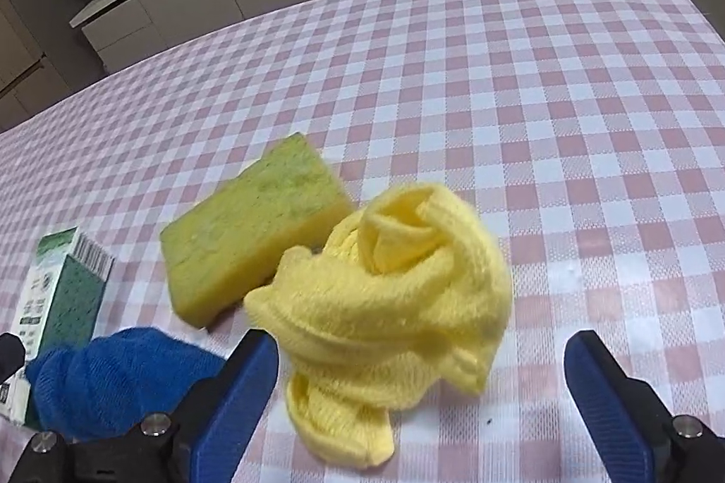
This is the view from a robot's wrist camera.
Q: Compare the depth of the blue cloth seen at (x=122, y=385) and the yellow sponge seen at (x=252, y=242). Which is farther? Return JSON.
A: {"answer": "yellow sponge"}
Q: Determine whether the yellow cloth seen at (x=393, y=305) is narrower than 5 centimetres. Return JSON.
A: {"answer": false}
Q: Along the viewing direction, how far away is the yellow cloth seen at (x=393, y=305)? In cm, please. Return JSON.
A: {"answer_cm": 11.1}
